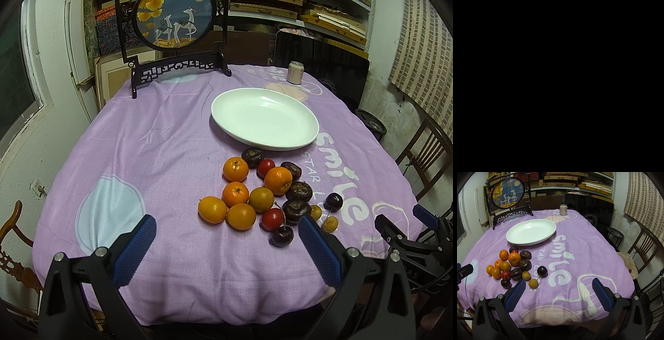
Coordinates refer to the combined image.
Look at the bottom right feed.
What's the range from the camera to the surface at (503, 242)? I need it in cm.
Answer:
About 32.9cm.
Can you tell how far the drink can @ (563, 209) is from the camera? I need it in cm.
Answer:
About 56.9cm from the camera.
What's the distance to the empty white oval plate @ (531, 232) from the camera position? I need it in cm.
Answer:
The empty white oval plate @ (531, 232) sits about 38.4cm away.
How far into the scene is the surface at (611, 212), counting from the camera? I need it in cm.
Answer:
Somewhere near 113.3cm.
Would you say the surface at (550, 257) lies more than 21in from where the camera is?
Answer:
no
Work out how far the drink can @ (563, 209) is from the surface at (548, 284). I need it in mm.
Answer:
Roughly 591mm.
